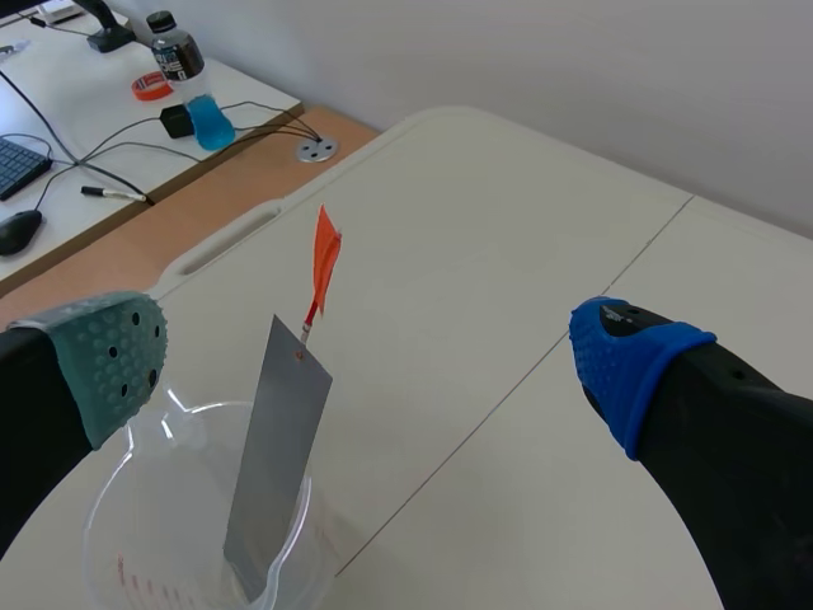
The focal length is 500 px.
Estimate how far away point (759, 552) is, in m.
0.07
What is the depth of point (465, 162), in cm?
45.4
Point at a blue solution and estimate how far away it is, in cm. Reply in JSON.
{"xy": [216, 134], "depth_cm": 91.1}
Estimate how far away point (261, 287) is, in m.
0.39
